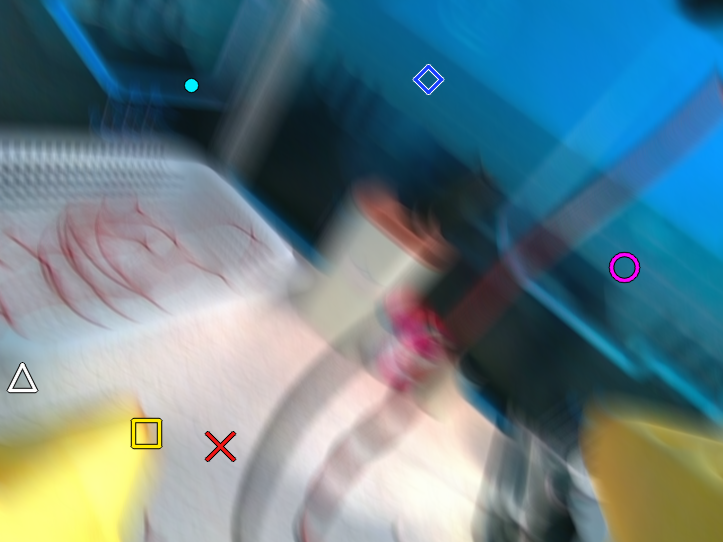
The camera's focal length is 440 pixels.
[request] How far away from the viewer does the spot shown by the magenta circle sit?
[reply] 65.0 centimetres
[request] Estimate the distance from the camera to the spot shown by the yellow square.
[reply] 9.4 centimetres
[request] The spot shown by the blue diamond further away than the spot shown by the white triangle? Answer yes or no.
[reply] yes
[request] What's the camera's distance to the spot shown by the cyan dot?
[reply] 69.1 centimetres
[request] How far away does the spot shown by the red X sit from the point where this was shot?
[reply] 45.2 centimetres
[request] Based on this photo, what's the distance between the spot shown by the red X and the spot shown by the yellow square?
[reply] 40.0 centimetres
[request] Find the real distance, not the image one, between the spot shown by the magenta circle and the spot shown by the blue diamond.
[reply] 41.4 centimetres
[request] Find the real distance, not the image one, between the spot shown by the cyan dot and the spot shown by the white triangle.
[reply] 49.1 centimetres
